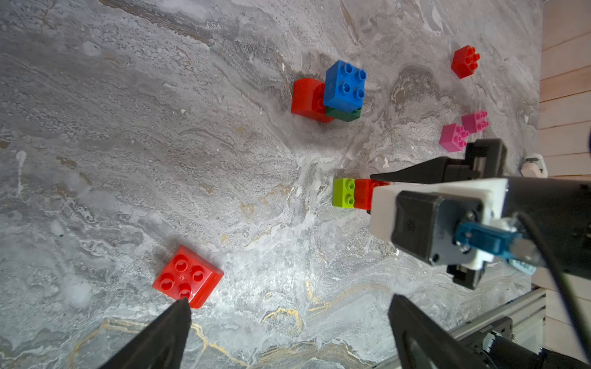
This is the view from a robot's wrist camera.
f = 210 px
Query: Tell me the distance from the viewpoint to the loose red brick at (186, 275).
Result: 0.167 m
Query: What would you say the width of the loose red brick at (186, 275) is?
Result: 0.045 m
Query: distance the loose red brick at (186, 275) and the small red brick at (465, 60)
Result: 0.473 m
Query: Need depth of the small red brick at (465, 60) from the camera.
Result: 0.329 m
